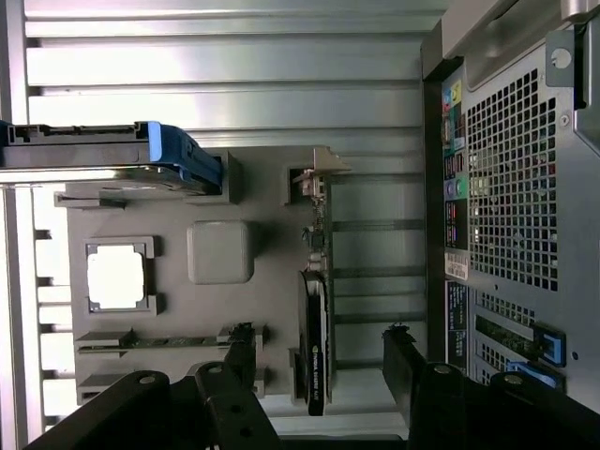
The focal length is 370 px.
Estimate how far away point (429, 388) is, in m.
0.09
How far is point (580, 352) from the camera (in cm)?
16.1
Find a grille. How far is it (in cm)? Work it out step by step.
Pixel: (513, 234)
Edges: (511, 83), (514, 281)
Apparent size = sqrt((514 - 511)^2 + (281 - 83)^2) = 198 px
Real size: about 11.2 cm
Depth = focal length * real size / apparent size = 370 * 11.2 / 198 = 20.9 cm
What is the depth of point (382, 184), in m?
0.31
